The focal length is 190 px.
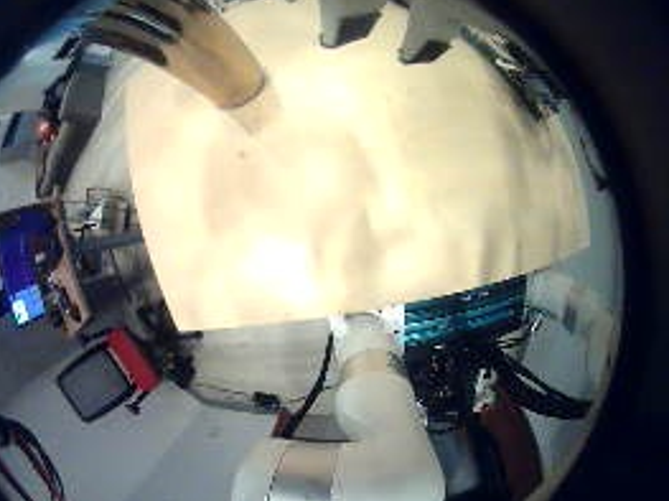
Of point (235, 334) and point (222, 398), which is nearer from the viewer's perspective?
point (235, 334)

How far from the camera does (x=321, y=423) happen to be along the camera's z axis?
1.273m

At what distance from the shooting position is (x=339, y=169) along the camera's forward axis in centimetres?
28.2

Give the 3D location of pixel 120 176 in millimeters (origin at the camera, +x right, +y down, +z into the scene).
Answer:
(-1961, -878, 1047)

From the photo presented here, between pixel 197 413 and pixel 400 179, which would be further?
pixel 197 413

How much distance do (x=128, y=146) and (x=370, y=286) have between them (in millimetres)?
637

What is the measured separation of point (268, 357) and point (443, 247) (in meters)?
1.377

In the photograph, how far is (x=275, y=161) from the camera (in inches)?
11.03

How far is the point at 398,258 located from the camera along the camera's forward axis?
298 mm

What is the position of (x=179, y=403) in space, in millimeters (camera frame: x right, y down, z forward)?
(-1490, 1569, 1091)

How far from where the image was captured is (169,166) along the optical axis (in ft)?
0.905

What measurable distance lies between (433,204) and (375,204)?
0.091 metres

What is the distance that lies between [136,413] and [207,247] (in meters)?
1.606

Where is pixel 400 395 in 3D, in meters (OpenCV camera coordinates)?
(0.080, 0.145, 0.167)

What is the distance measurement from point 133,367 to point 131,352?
0.134 metres

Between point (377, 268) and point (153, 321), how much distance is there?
6.787ft

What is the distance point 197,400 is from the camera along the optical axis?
124.7 cm

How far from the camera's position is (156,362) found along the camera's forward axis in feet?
2.520

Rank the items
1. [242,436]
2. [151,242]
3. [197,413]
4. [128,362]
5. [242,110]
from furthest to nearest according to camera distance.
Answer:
1. [197,413]
2. [242,436]
3. [128,362]
4. [151,242]
5. [242,110]

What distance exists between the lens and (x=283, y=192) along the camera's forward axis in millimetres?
287

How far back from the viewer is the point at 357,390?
180 millimetres

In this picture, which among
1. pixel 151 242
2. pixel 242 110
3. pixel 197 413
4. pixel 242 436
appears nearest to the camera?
pixel 242 110
